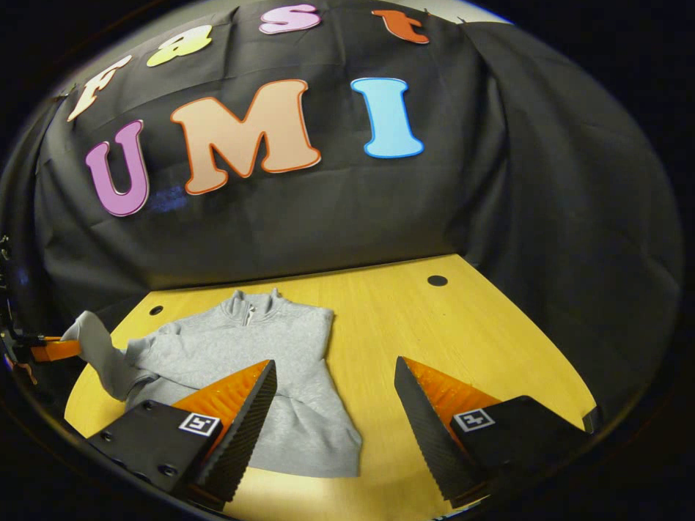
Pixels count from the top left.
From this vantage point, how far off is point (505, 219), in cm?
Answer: About 65.4 centimeters
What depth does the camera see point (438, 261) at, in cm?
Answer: About 68.6 centimeters
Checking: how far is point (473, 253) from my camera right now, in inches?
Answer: About 28.2 inches
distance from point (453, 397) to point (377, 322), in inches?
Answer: About 15.5 inches
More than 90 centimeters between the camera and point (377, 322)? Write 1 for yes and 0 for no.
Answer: 0
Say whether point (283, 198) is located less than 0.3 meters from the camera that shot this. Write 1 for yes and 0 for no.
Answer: 0
